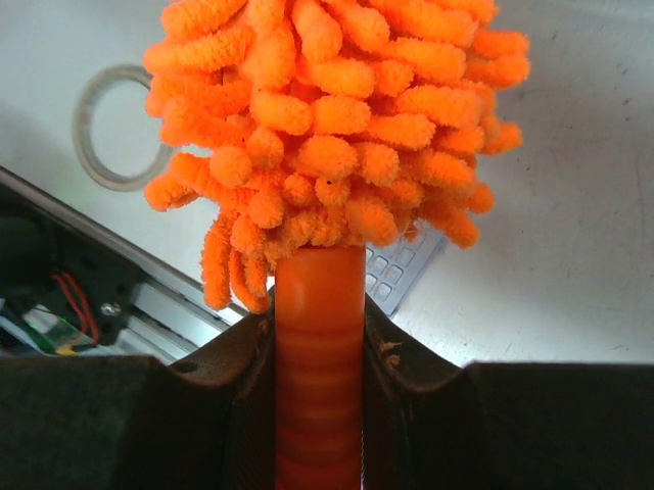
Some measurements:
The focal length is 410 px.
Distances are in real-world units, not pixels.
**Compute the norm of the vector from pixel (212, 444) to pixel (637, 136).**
10.5 in.

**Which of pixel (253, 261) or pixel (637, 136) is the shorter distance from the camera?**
Pixel (253, 261).

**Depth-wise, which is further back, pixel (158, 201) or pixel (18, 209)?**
Pixel (18, 209).

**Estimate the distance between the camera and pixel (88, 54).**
12.5 in.

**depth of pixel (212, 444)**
2.4 in.

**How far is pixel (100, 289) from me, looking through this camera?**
12.5 in.

